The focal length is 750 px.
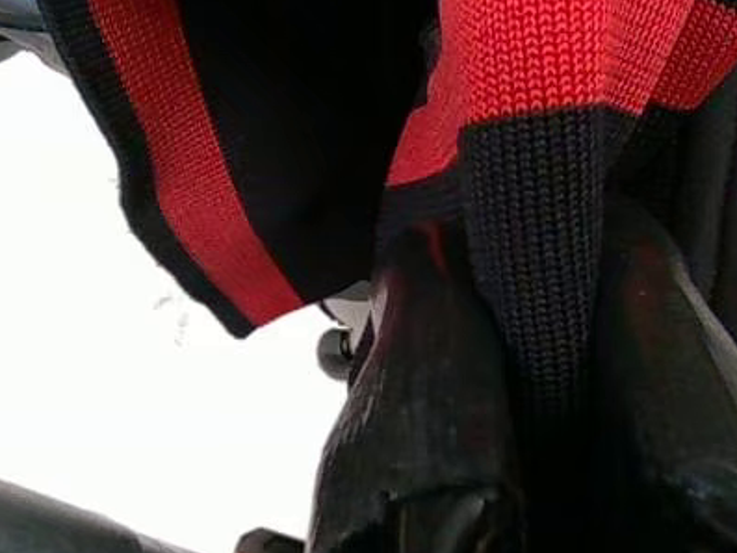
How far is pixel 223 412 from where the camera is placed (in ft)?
2.939

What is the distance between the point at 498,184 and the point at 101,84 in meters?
0.080

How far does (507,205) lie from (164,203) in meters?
0.099

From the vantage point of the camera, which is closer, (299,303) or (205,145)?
(205,145)

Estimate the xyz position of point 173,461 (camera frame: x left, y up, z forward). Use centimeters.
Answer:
(22.5, -21.6, 88.8)

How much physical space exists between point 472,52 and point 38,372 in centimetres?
101.3

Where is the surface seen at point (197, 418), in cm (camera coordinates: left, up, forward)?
(20.0, -16.9, 90.1)

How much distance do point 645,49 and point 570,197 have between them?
0.017 meters

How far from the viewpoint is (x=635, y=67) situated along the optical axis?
6.7 centimetres

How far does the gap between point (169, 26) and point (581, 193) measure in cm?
7.9

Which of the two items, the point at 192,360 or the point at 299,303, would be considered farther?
the point at 192,360

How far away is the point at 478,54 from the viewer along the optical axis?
65 mm

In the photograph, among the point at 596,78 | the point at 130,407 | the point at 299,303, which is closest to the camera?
the point at 596,78

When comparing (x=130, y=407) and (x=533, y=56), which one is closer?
(x=533, y=56)

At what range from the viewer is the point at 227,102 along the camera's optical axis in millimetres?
133

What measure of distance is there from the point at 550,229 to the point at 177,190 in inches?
3.84

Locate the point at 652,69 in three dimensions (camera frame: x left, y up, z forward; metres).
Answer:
(-0.027, 0.019, 0.068)

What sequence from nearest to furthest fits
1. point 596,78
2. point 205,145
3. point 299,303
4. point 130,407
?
1. point 596,78
2. point 205,145
3. point 299,303
4. point 130,407

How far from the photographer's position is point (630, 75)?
67 mm

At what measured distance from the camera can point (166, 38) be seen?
11.9 cm

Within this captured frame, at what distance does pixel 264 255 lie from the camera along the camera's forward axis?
16.4 cm

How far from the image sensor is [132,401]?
3.052 ft

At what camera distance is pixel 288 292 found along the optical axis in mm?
175
